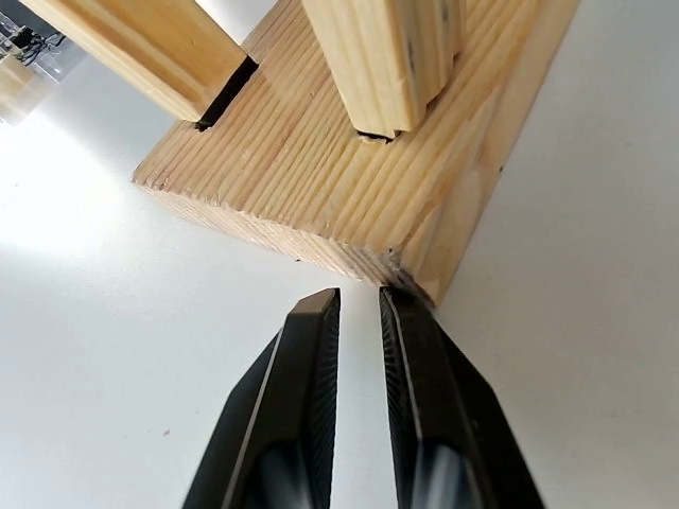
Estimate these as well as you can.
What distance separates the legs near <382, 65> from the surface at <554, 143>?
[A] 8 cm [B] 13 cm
[A] 8 cm
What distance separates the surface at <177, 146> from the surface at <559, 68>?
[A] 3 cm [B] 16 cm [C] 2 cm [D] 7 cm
[B] 16 cm
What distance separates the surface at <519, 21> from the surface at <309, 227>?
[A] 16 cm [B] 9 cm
[B] 9 cm
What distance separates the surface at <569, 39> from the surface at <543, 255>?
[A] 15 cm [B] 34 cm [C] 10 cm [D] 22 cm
[C] 10 cm
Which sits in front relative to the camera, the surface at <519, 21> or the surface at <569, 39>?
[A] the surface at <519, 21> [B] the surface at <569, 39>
[A] the surface at <519, 21>
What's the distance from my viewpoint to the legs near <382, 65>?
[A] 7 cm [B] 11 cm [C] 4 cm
[A] 7 cm
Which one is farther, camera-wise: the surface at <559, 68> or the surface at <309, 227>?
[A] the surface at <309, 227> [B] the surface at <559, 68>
[B] the surface at <559, 68>
